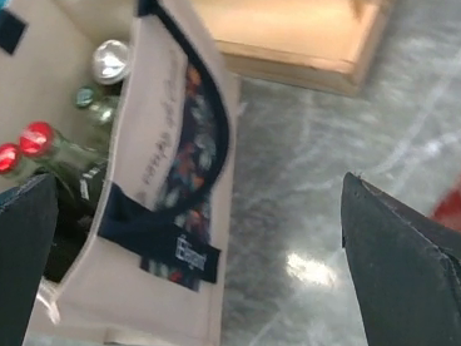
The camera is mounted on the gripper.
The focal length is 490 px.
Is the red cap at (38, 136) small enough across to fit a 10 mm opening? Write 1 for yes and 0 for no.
0
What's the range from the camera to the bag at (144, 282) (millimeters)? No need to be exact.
397
